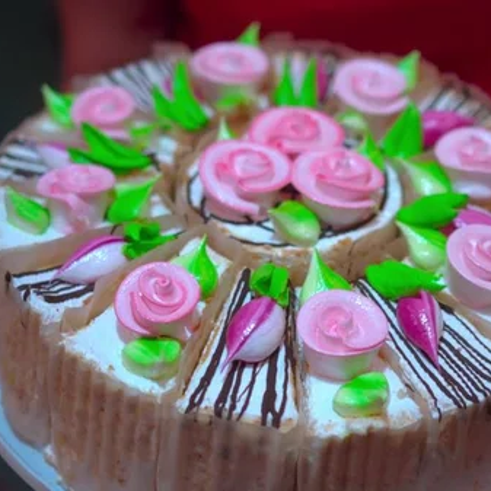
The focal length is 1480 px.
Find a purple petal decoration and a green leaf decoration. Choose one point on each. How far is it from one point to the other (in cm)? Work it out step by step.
Purple petal decoration: pixel (421, 322), depth: about 59.1 cm
Green leaf decoration: pixel (108, 152), depth: about 66.0 cm
Difference in the image plane: about 15.2 cm
Depth difference = 66.0 - 59.1 = 6.9 cm
Distance = sqrt(difference in the image plane^2 + depth difference^2) = sqrt(15.2^2 + 6.9^2) = 16.7 cm
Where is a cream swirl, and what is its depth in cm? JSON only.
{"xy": [296, 130], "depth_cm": 67.0}
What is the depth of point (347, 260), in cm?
62.8
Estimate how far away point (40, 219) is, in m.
0.626
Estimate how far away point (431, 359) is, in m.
0.584
